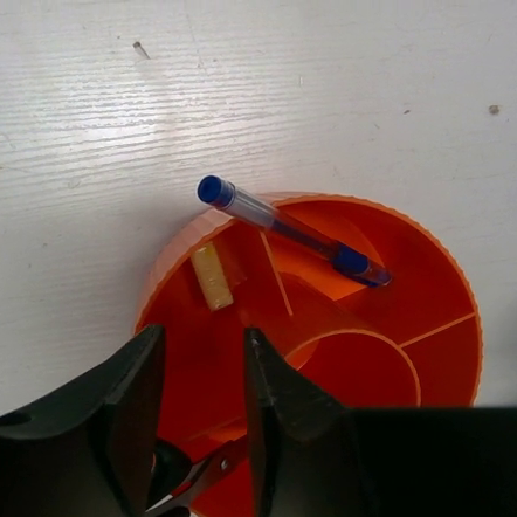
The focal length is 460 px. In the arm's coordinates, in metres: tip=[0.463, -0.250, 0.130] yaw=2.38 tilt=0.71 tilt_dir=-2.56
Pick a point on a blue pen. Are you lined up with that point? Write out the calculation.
Blue pen: at (216, 192)
Spot straight below the gripper: (178, 287)
Error right in the picture ~ 0.003 m
Error up in the picture ~ 0.046 m
Picture right, in the arm's axes = (cos(yaw), sin(yaw)) = (cos(2.38), sin(2.38)) = (-0.724, 0.690)
Picture up, in the arm's axes = (-sin(yaw), cos(yaw)) = (-0.690, -0.724)
Move = error right * picture right + error up * picture up = 0.003 * (-0.724, 0.690) + 0.046 * (-0.690, -0.724) = (-0.034, -0.031) m
New position = tip + move = (0.463, -0.250) + (-0.034, -0.031) = (0.429, -0.281) m
Distance to move = sqrt((-0.034)**2 + (-0.031)**2) = 0.046 m
Lined up (within 0.02 m)? 0.046 >= 0.02, so no
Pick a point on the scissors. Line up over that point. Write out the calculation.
Scissors: at (179, 478)
Spot straight below the gripper: (178, 287)
Error right in the picture ~ -0.008 m
Error up in the picture ~ -0.060 m
Picture right, in the arm's axes = (cos(yaw), sin(yaw)) = (cos(2.38), sin(2.38)) = (-0.724, 0.690)
Picture up, in the arm's axes = (-sin(yaw), cos(yaw)) = (-0.690, -0.724)
Move = error right * picture right + error up * picture up = -0.008 * (-0.724, 0.690) + (-0.060) * (-0.690, -0.724) = (0.047, 0.038) m
New position = tip + move = (0.463, -0.250) + (0.047, 0.038) = (0.510, -0.212) m
Distance to move = sqrt(0.047**2 + 0.038**2) = 0.060 m
Lined up already (within 0.02 m)? 0.060 >= 0.02, so no
